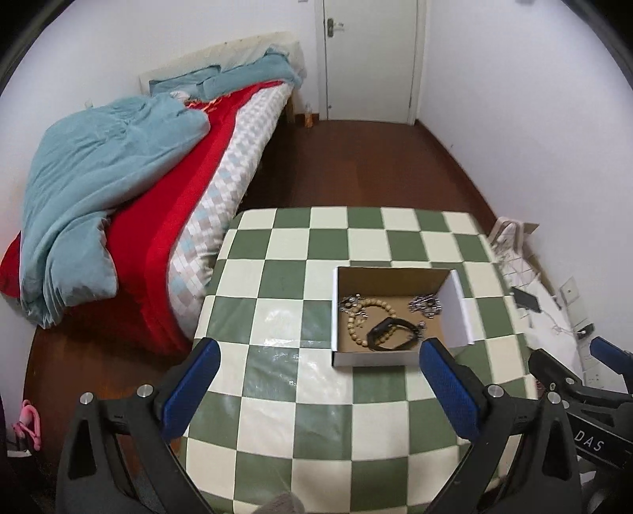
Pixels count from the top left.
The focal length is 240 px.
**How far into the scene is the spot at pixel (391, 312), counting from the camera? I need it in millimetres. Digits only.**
343

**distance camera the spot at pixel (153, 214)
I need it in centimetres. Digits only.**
43.9

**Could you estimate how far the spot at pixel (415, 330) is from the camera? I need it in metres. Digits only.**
0.324

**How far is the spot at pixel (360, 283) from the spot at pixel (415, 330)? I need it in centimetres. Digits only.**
10.9

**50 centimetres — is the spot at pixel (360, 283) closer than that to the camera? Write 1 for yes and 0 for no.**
1

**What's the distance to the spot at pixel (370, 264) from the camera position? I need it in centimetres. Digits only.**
40.6

